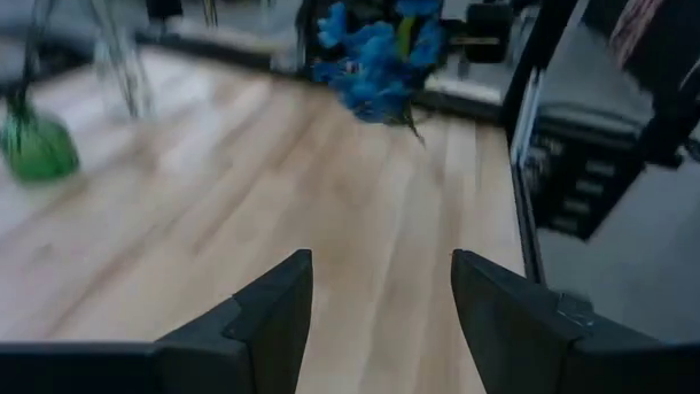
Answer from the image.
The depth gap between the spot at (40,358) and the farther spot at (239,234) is 14 in.
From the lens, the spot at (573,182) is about 26 in away.
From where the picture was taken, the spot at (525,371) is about 3 in away.
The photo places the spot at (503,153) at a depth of 23 in.
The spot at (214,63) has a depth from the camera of 28 in.
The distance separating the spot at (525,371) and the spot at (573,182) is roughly 28 in.
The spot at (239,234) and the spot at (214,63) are 18 in apart.
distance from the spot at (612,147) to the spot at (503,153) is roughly 8 in
